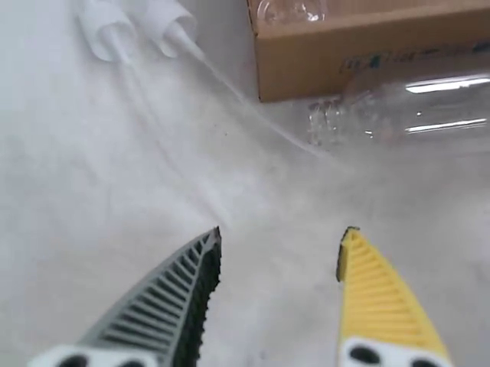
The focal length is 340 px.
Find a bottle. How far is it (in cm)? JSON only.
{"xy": [426, 115], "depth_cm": 17.4}
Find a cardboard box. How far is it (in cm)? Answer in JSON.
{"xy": [307, 59], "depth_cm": 15.0}
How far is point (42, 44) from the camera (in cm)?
21.3
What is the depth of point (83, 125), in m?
0.19
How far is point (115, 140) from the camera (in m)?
0.19
